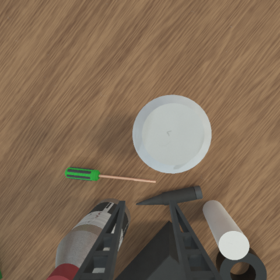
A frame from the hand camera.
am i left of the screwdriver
no
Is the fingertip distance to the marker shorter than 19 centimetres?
yes
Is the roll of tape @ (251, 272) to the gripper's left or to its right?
right
